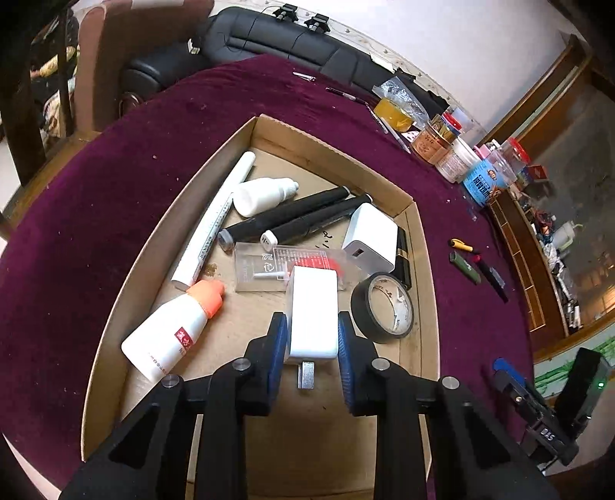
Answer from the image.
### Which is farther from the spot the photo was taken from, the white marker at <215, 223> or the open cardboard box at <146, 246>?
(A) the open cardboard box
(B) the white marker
B

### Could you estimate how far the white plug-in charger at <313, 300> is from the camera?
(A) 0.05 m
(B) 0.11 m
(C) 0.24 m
B

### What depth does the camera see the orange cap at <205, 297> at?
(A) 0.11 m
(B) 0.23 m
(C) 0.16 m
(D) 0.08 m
A

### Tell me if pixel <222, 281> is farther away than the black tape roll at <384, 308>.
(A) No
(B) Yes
A

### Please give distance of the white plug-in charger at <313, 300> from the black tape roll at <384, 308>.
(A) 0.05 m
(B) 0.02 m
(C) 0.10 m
C

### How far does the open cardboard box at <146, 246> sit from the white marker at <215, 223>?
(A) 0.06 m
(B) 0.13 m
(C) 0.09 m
A

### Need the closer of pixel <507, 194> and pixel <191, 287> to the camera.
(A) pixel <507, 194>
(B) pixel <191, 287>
B

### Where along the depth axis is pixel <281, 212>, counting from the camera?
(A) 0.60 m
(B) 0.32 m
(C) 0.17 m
C

